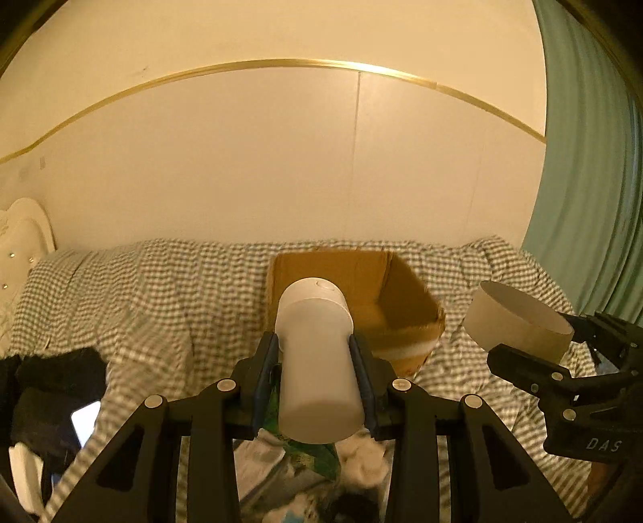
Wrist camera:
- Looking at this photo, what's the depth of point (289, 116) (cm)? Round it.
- Close to 49 cm.
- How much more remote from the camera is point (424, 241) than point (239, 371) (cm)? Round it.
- Looks like 60 cm.
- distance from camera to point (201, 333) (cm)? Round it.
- Looks like 45 cm.
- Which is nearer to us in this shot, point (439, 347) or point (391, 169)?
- point (439, 347)
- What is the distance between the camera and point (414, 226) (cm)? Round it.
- It's about 66 cm away.
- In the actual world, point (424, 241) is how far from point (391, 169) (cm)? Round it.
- I'd say 24 cm.
